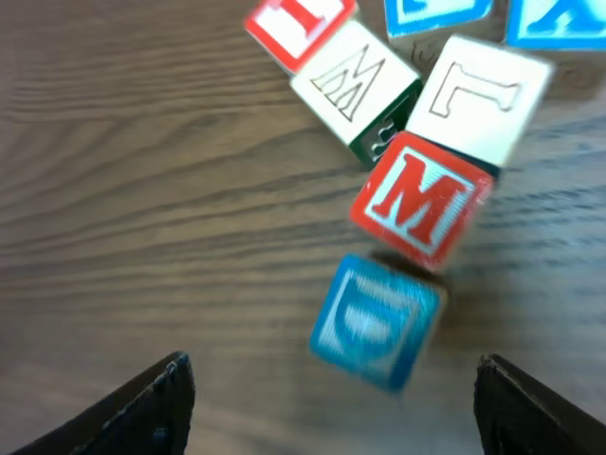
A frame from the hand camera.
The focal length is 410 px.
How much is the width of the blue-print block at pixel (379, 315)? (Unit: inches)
Around 1.1 inches, I'd say.
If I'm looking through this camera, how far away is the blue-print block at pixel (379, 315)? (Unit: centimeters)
Around 11.3 centimeters.
